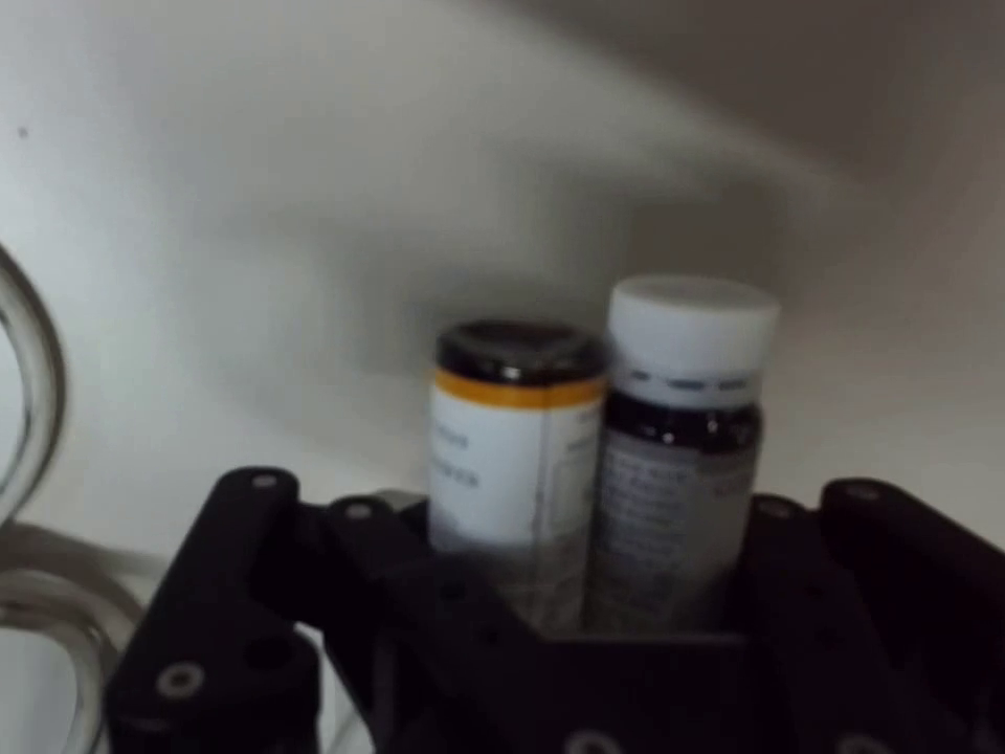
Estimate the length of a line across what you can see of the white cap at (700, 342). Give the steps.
True size ≈ 2.3 cm
Edges: (608, 333), (767, 350)
Apparent size = √((767 - 608)² + (350 - 333)²) = 160 px
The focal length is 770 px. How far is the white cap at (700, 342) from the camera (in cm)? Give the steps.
Depth = focal length × true size / apparent size = 770 × 2.3 / 160 = 11.1 cm
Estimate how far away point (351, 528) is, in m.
0.12
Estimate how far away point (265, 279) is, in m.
0.21
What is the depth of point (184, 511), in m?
0.23
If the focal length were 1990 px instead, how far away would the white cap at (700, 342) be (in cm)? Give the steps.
Depth = focal length × true size / apparent size = 1990 × 2.3 / 160 = 28.6 cm
